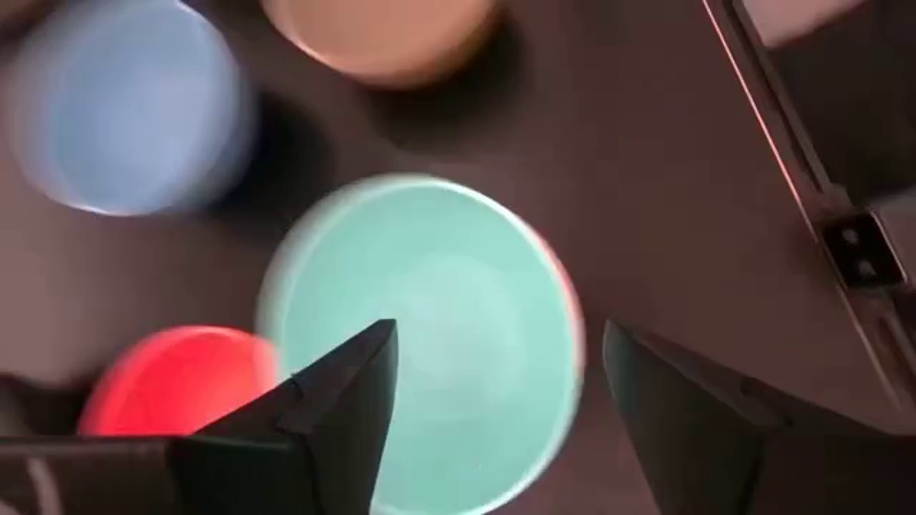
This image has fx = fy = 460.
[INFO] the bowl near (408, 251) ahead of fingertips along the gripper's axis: 10.7 cm
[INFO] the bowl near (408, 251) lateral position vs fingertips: left 3.5 cm
